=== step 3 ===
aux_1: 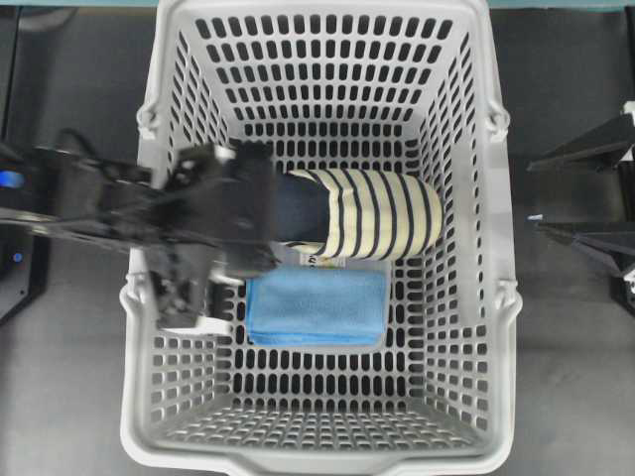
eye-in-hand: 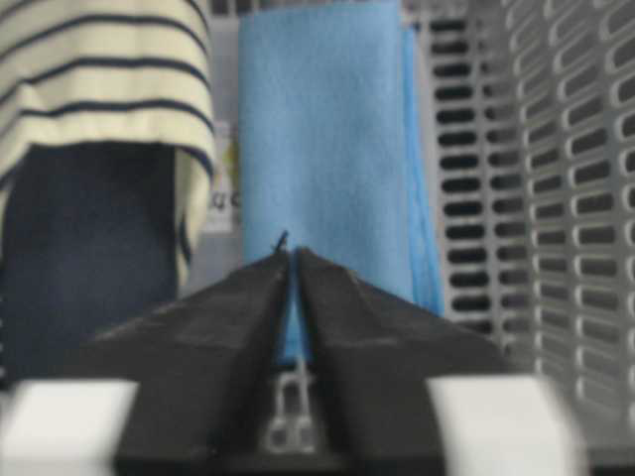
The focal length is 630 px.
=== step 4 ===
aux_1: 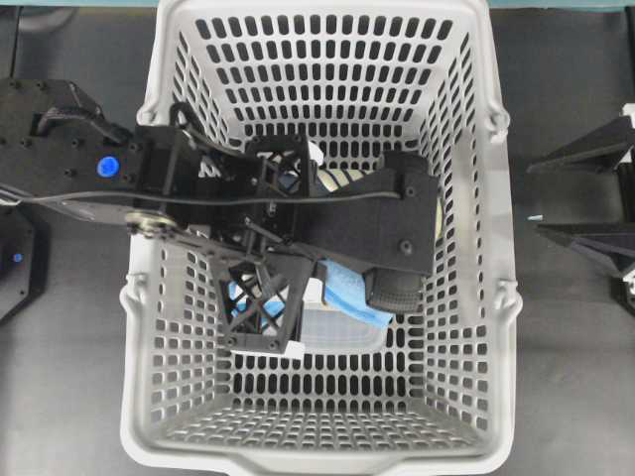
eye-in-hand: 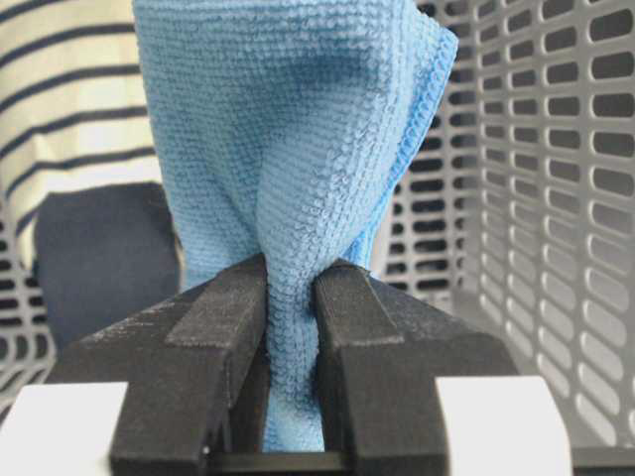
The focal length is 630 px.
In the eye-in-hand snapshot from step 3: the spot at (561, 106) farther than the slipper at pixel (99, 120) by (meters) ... 0.086
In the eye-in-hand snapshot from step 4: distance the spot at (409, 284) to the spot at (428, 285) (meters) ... 0.018
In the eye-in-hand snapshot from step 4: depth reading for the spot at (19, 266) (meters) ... 0.408
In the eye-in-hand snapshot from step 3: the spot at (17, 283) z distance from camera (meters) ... 0.296
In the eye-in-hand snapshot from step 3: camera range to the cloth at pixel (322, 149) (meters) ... 0.251
